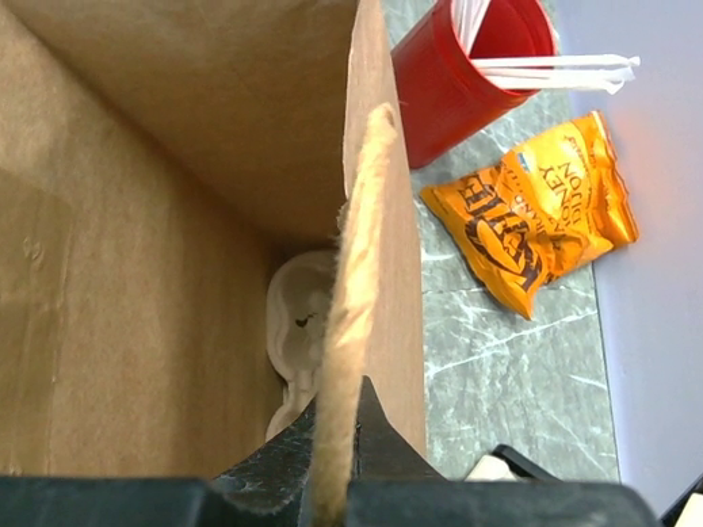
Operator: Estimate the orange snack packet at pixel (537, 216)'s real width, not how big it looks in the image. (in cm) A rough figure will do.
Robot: approximately 14 cm
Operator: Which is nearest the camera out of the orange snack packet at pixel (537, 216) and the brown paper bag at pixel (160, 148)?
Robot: the brown paper bag
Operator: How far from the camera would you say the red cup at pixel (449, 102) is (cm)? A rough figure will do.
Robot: approximately 43 cm
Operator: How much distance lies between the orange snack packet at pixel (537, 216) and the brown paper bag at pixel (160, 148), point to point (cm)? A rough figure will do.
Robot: approximately 39 cm
